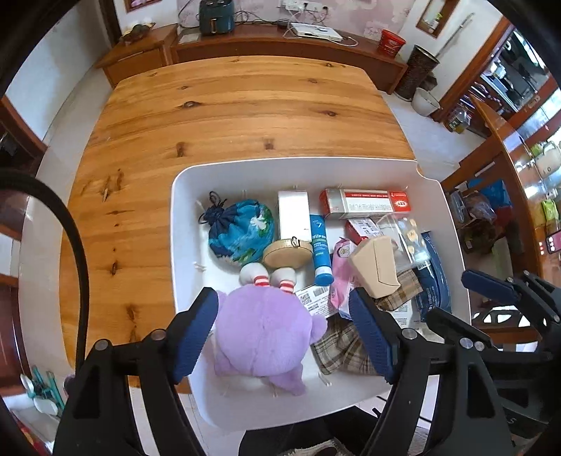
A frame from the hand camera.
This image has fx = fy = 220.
From the viewpoint of this photo, the spot at (x=105, y=157) is 258 mm away.
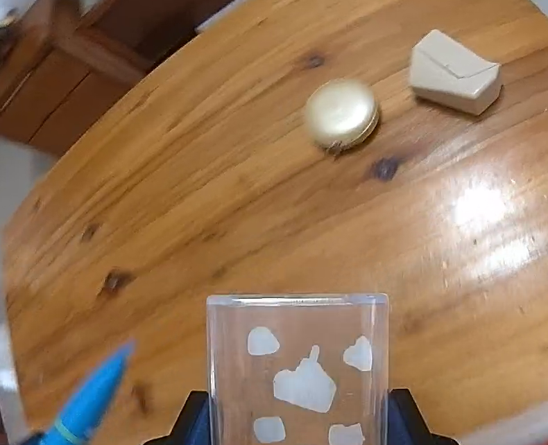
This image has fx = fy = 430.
From the viewpoint of this photo, the spot at (x=433, y=80) is 256 mm away.
